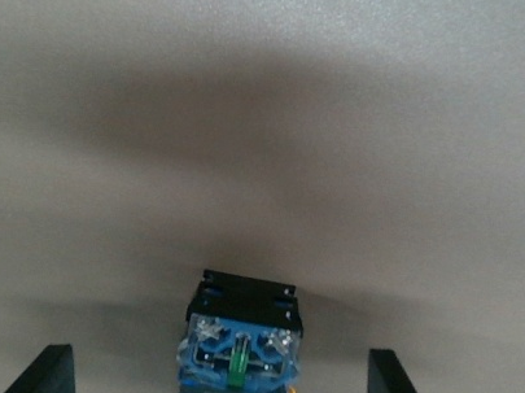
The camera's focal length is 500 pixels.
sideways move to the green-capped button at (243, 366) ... Right: 0.006 metres
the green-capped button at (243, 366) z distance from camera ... 0.150 metres
